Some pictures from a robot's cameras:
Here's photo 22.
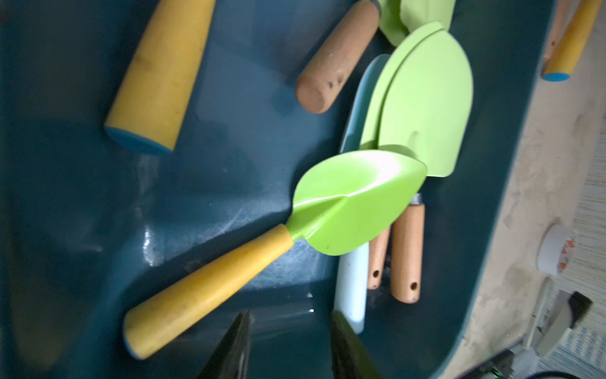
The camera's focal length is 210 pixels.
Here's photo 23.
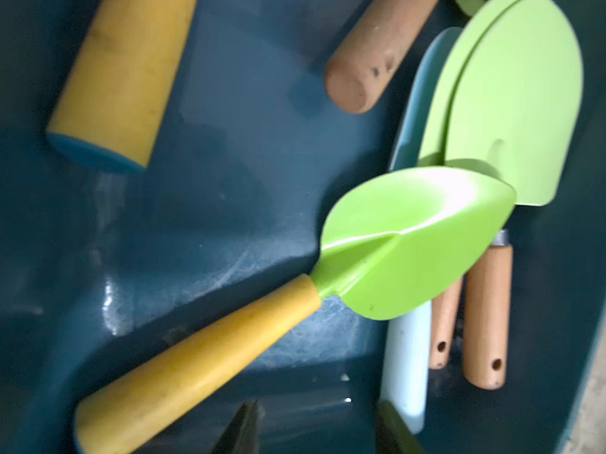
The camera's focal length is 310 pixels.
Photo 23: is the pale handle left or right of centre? Left
